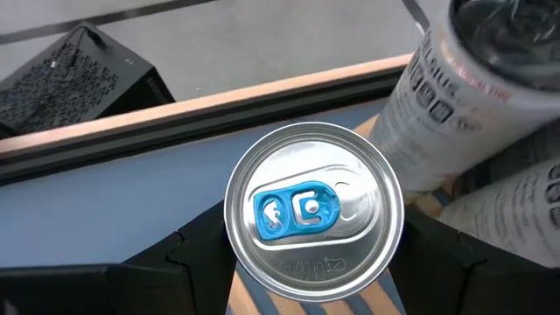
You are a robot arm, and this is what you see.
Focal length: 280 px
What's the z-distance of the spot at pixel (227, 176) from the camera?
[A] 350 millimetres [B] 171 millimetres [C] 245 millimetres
C
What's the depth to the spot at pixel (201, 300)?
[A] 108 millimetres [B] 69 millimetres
B
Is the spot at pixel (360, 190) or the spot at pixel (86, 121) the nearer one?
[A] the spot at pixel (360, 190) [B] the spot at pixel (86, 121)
A
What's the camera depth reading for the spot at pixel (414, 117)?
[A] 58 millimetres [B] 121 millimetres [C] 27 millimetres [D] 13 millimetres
B
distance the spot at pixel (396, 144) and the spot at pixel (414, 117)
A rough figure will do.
25 millimetres
